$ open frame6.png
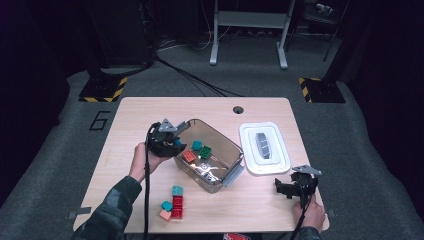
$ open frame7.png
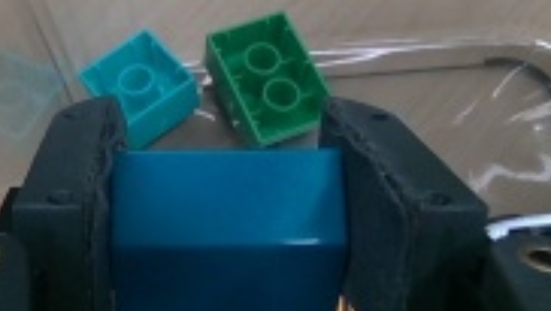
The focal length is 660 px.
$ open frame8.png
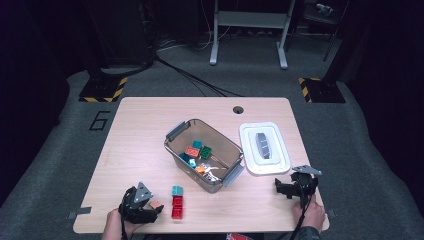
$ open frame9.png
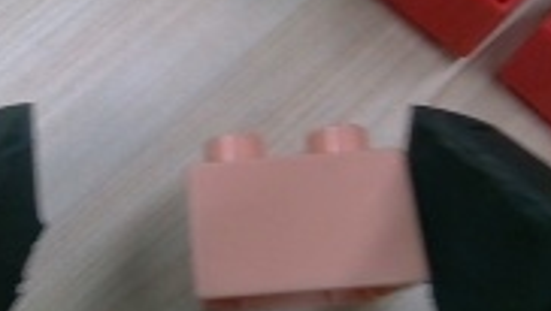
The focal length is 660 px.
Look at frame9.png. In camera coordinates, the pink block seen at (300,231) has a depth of three inches.
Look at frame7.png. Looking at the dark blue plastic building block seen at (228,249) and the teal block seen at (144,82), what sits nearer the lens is the dark blue plastic building block.
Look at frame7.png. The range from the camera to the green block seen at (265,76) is nine inches.
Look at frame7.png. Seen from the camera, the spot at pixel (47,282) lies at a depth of three inches.
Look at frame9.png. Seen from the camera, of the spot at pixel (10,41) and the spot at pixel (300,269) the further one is the spot at pixel (10,41).
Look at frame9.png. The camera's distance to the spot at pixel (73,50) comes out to five inches.
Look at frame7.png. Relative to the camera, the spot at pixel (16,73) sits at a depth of six inches.
